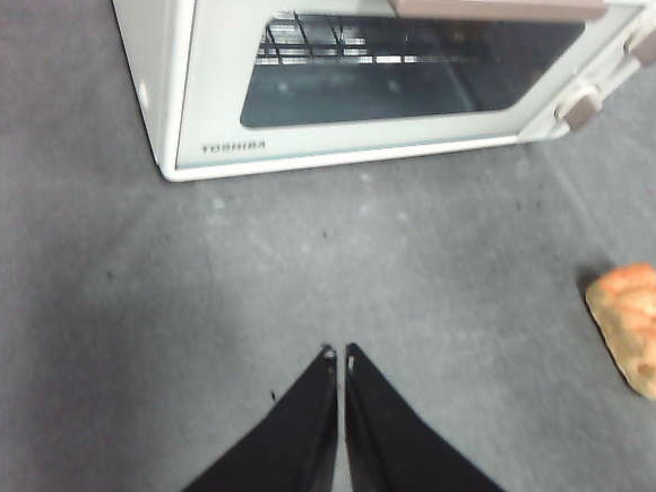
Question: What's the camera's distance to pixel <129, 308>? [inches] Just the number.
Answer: 12.3

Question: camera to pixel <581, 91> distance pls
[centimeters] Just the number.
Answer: 40.4

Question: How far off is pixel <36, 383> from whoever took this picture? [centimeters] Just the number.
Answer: 27.8

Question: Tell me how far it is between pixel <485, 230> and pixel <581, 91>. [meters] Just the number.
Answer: 0.133

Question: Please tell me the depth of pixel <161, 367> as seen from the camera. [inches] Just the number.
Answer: 11.9

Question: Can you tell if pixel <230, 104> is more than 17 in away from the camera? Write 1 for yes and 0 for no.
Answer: 0

